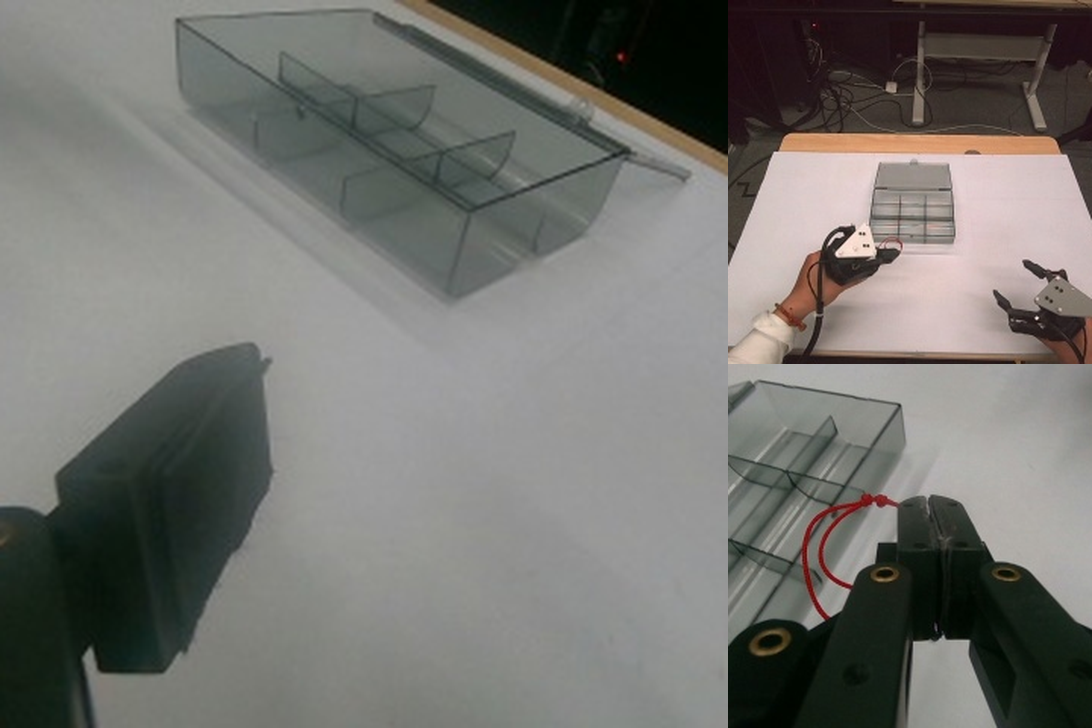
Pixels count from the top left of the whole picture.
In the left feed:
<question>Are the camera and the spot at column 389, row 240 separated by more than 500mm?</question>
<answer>No.</answer>
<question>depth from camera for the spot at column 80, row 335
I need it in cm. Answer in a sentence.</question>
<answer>Looking through the camera, the spot at column 80, row 335 is about 22.0cm away.</answer>
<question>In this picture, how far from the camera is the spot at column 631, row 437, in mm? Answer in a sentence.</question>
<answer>Measured from the camera, the spot at column 631, row 437 is 223mm away.</answer>
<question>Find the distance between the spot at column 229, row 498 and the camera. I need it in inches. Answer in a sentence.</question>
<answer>Relative to the camera, the spot at column 229, row 498 sits at a depth of 3.3in.</answer>
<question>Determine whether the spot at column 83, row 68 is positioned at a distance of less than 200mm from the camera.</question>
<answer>No.</answer>
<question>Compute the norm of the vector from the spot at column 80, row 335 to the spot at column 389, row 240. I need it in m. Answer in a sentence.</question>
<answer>Between the spot at column 80, row 335 and the spot at column 389, row 240, the distance is 0.120m.</answer>
